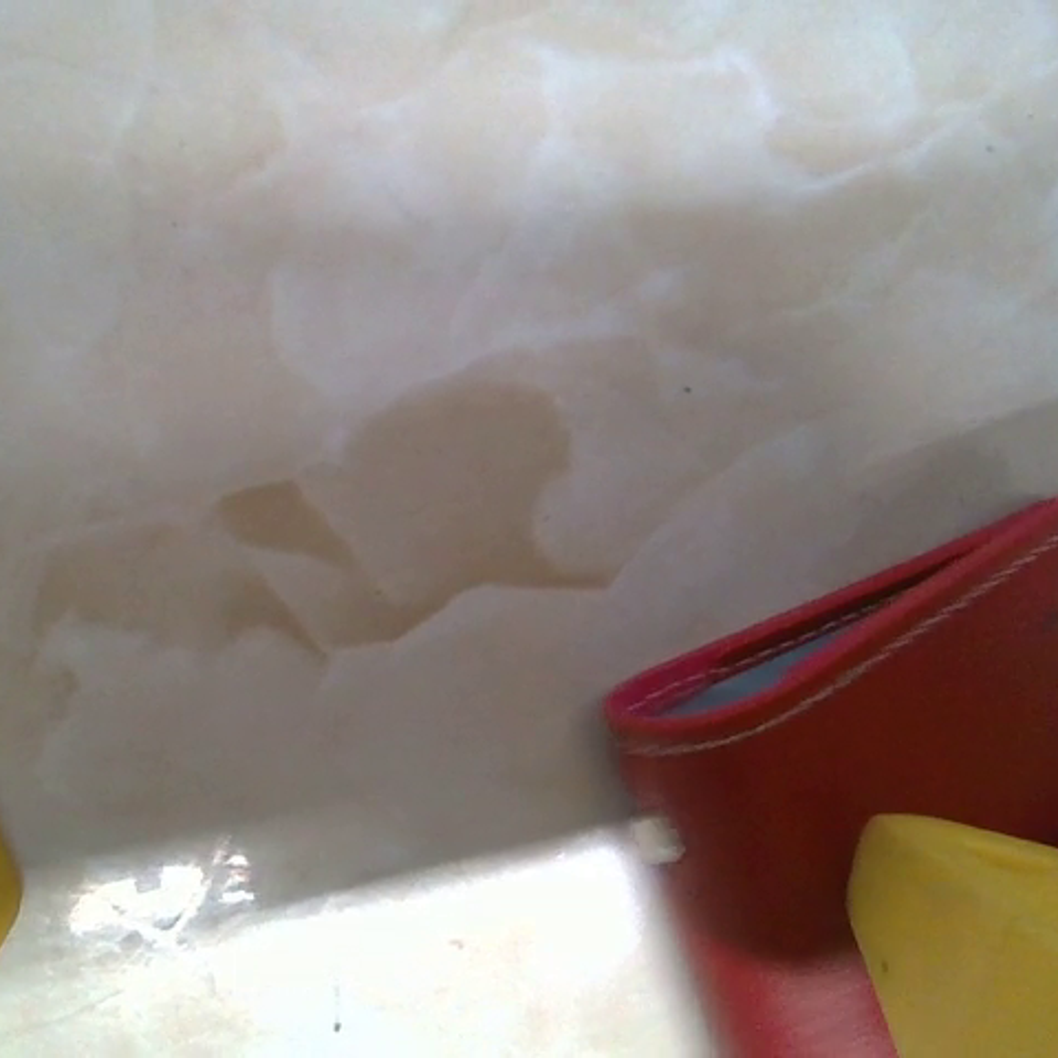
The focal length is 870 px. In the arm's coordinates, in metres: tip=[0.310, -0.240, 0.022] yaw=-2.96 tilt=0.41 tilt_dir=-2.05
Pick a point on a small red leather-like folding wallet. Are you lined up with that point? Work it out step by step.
Small red leather-like folding wallet: at (955, 688)
Spot straight below the gripper: (402, 814)
Offset right in the picture ≈ 0.060 m
Offset up in the picture ≈ 0.016 m
Picture right, in the arm's axes = (cos(yaw), sin(yaw)) = (cos(-2.96), sin(-2.96)) = (-0.984, -0.181)
Picture up, in the arm's axes = (-sin(yaw), cos(yaw)) = (0.181, -0.984)
Move = offset right · picture right + offset up · picture up = 0.060 · (-0.984, -0.181) + 0.016 · (0.181, -0.984) = (-0.056, -0.027) m
Target = tip + move = (0.310, -0.240) + (-0.056, -0.027) = (0.254, -0.267) m
Length of the move = √((-0.056)² + (-0.027)²) = 0.062 m
Lined up (within 0.02 m)? 0.062 ≥ 0.02, so no
